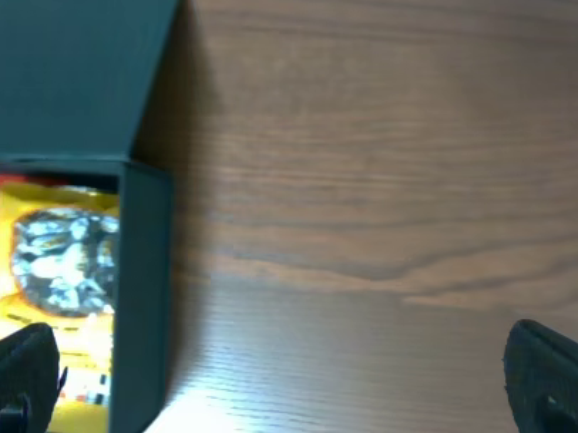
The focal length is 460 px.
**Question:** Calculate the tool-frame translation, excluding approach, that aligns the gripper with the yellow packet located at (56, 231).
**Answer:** Shift 14.9 centimetres to the left and 8.4 centimetres down.

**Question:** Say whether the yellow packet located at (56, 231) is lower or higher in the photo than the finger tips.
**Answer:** In the photo, the yellow packet located at (56, 231) appears higher than the finger tips.

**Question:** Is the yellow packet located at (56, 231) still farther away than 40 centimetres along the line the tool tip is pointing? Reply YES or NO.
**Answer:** NO

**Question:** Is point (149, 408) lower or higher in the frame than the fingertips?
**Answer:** In the frame, point (149, 408) appears lower than the fingertips.

